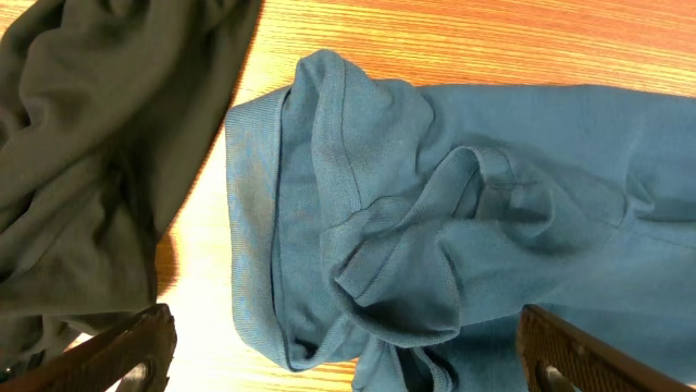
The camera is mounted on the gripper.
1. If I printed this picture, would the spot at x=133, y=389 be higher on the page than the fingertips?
No.
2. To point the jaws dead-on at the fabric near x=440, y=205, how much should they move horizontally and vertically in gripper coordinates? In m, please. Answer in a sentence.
To line the gripper up with the fabric near x=440, y=205 in its own frame, it should move 0.06m to the right and 0.04m down.
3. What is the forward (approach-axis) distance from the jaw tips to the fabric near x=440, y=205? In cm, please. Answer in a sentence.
Along the gripper's pointing direction, the fabric near x=440, y=205 lies ahead of the fingertips by 14cm.
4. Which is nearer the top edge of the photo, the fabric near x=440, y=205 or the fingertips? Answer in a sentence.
The fabric near x=440, y=205 is closer to the top edge than the fingertips.
